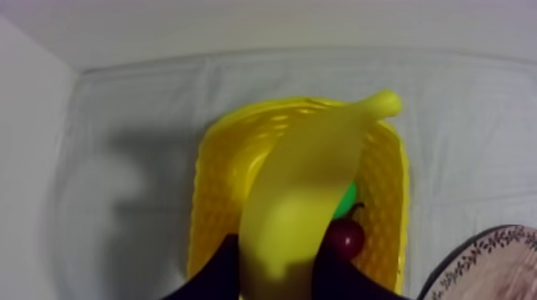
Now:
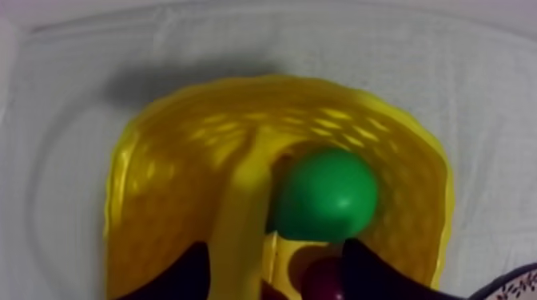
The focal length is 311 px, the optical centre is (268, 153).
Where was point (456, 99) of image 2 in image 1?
[416, 109]
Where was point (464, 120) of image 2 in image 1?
[424, 123]
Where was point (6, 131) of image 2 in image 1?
[69, 149]
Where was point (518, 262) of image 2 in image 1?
[485, 227]
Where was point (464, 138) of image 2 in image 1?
[425, 136]
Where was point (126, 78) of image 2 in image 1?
[179, 108]
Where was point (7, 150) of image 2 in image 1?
[70, 165]
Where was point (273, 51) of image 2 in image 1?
[285, 86]
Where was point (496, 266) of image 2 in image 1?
[467, 230]
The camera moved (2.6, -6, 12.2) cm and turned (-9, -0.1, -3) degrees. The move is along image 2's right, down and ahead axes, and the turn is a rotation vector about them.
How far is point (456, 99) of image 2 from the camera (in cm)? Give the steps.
In image 1: (416, 109)
Lens distortion: too large to triangulate
Depth ≈ 27.1 cm
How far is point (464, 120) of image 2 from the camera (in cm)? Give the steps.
In image 1: (424, 123)
Lens distortion: too large to triangulate
Depth ≈ 27.0 cm
